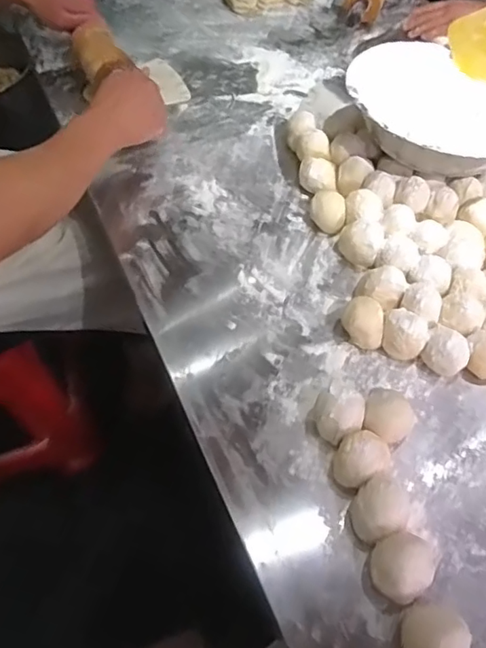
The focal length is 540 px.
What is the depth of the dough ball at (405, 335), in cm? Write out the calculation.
Edge pixels: (403, 308), (403, 361)
True size ≈ 6.1 cm
Apparent size = 361 - 308 = 53 px
Distance = focal length * true size / apparent size = 540 * 6.1 / 53 = 62.2 cm
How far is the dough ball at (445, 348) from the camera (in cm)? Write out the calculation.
Edge pixels: (456, 331), (436, 375)
True size ≈ 5.4 cm
Apparent size = sqrt((456 - 436)^2 + (375 - 331)^2) = 48 px
Distance = focal length * true size / apparent size = 540 * 5.4 / 48 = 60.8 cm
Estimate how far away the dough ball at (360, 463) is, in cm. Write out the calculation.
Edge pixels: (333, 479), (385, 442)
True size ≈ 6.3 cm
Apparent size = sqrt((385 - 333)^2 + (479 - 442)^2) = 64 px
Distance = focal length * true size / apparent size = 540 * 6.3 / 64 = 53.2 cm
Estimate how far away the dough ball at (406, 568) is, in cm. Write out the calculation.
Edge pixels: (403, 530), (403, 605)
True size ≈ 6.6 cm
Apparent size = 605 - 530 = 75 px
Distance = focal length * true size / apparent size = 540 * 6.6 / 75 = 47.5 cm
